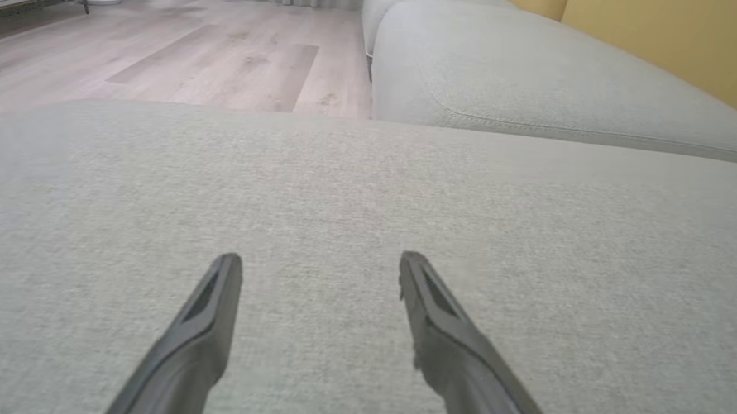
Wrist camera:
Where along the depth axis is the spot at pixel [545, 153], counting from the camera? 14 inches.
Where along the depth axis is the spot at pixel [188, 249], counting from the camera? 7 inches.
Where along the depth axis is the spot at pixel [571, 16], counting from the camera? 56 inches.
